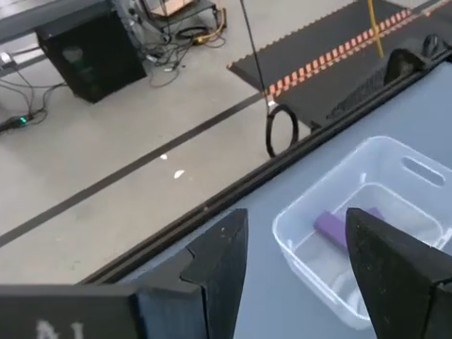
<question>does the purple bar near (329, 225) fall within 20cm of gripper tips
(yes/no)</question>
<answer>No</answer>
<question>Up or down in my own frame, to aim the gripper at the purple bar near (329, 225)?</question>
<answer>Down</answer>
